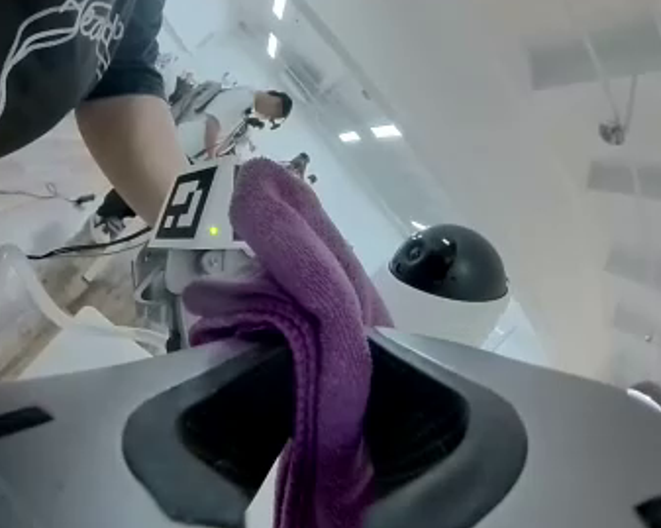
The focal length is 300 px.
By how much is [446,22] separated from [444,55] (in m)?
0.319

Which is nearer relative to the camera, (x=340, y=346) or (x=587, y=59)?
(x=340, y=346)

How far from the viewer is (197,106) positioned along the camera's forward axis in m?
1.624

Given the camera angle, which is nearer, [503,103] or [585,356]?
[503,103]

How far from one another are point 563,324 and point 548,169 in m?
2.599

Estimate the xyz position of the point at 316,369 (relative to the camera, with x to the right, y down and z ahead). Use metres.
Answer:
(-0.004, 0.035, 0.100)

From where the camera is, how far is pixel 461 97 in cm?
234.8

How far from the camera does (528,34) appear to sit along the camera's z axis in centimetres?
181.2

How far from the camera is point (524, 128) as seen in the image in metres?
2.575

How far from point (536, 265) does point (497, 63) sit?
100.10 inches

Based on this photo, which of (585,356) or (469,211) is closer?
(469,211)

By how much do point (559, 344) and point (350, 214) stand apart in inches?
199.81

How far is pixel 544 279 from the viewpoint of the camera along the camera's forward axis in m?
3.564

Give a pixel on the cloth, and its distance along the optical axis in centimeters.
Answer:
(316, 358), 9.9 centimeters

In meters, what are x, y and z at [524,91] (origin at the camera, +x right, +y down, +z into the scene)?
(2.021, -1.649, 2.337)

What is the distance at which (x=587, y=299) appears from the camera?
12.599 feet

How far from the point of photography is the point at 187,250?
0.587 feet

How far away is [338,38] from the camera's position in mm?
1956
